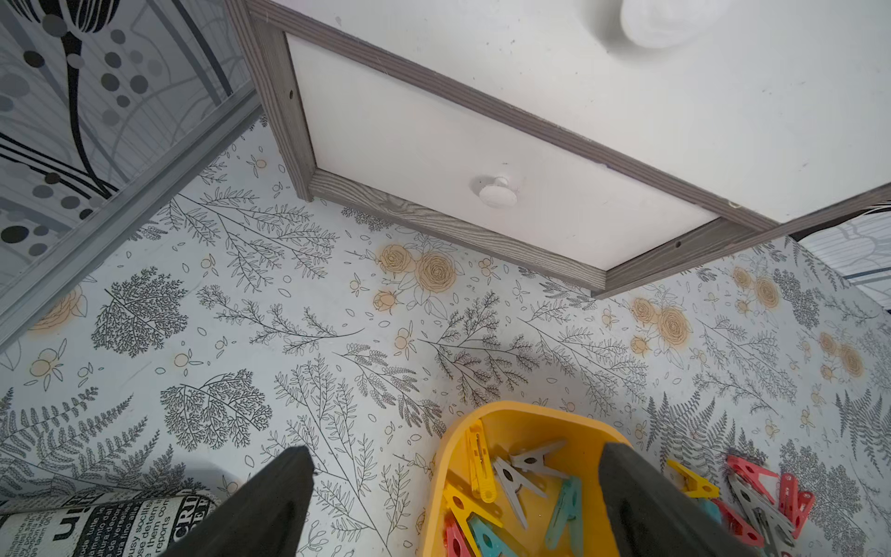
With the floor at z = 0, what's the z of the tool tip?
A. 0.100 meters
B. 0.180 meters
B
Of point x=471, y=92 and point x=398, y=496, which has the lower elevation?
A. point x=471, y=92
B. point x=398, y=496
B
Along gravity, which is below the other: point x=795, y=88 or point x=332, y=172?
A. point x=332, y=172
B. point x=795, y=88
A
